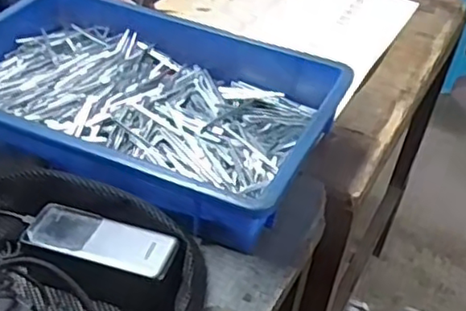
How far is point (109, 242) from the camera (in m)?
0.539
